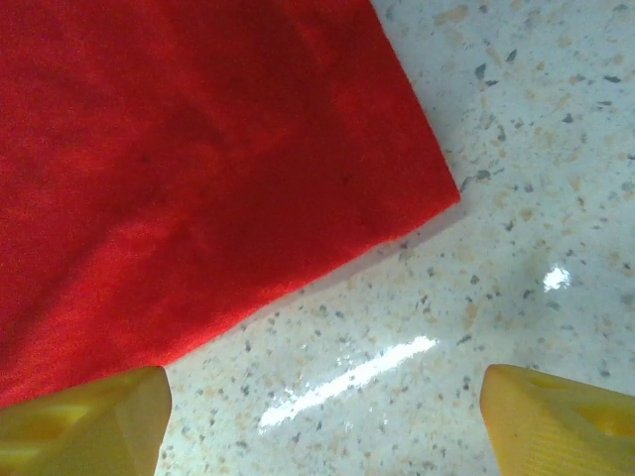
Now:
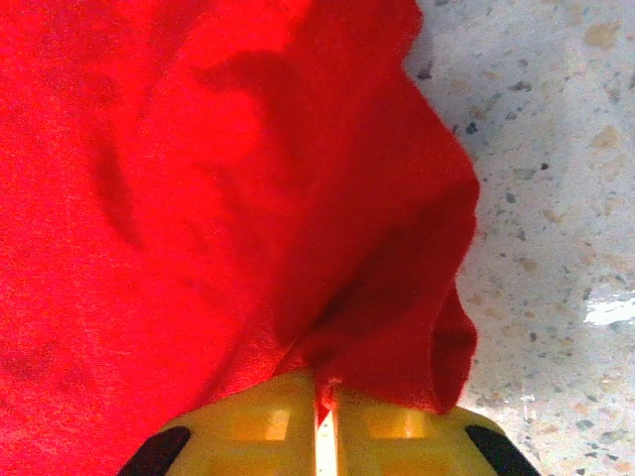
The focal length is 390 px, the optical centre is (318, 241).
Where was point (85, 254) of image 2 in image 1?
out of view
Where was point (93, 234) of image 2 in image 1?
out of view
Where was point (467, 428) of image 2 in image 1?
on the gripper
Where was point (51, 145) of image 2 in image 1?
out of view
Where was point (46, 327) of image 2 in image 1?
out of view
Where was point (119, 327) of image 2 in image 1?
out of view
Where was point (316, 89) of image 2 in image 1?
out of view
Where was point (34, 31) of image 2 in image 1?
out of view
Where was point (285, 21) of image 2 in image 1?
out of view
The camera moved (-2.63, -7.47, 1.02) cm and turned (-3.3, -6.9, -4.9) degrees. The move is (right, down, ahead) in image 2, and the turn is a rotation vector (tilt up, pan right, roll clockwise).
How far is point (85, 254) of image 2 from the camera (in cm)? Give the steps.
Same point in image 1: out of view, so can't triangulate
Estimated depth: about 11.4 cm
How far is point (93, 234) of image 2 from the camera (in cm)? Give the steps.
Same point in image 1: out of view, so can't triangulate
Estimated depth: about 11.0 cm
